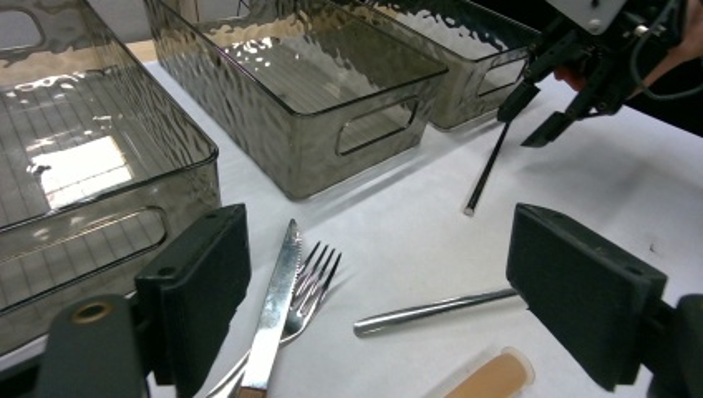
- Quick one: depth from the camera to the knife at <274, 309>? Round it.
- 0.20 m
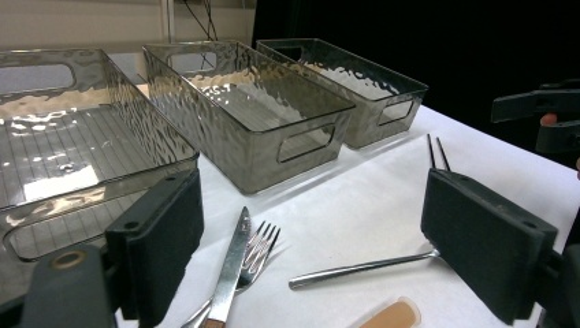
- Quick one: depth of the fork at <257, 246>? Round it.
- 0.26 m
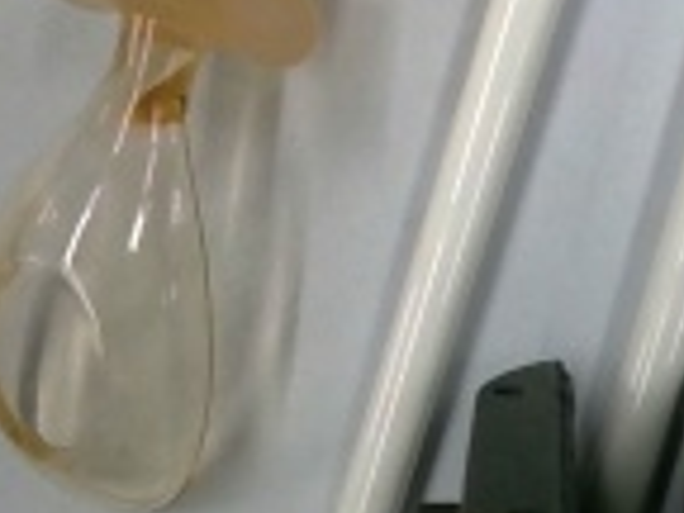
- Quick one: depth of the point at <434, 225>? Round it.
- 0.11 m
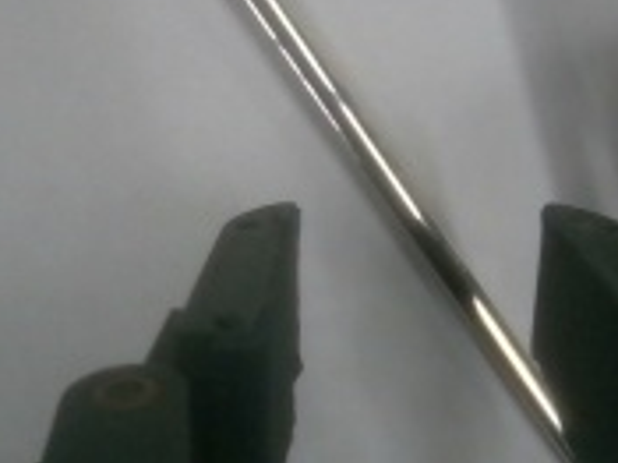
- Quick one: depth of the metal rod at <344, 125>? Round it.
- 0.13 m
